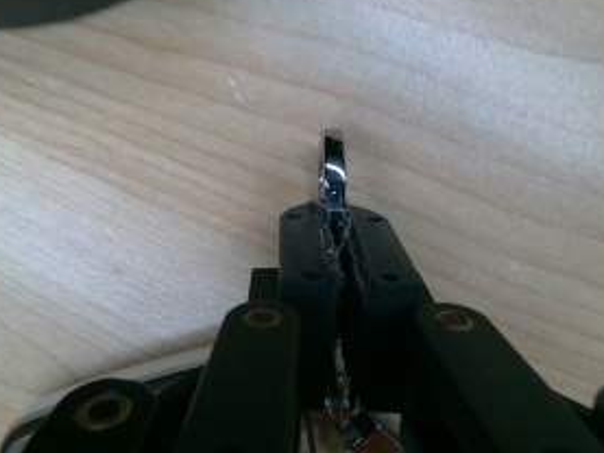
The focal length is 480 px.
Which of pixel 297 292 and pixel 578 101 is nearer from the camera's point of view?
pixel 297 292

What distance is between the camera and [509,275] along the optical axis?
4.44 inches

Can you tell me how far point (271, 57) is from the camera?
107mm

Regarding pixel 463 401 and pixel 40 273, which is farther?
pixel 40 273

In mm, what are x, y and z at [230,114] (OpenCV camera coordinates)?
(-16, -26, 108)

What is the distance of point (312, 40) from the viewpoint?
10.7 cm

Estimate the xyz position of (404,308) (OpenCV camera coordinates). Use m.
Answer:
(0.016, 0.013, 0.076)

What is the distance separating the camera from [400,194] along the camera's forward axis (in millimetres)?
111

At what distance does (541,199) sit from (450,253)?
0.025 meters

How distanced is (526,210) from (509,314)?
0.083 ft

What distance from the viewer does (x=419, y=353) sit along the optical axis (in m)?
0.072

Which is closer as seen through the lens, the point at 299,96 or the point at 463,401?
the point at 463,401

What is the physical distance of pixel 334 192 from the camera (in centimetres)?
8.5

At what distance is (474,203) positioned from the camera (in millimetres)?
111

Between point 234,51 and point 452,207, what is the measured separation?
0.062 m

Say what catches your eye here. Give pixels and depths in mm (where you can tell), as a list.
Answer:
- table (49,218): 109 mm
- shiny metal ring (332,173)

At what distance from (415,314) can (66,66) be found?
92 millimetres

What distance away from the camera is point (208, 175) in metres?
0.109
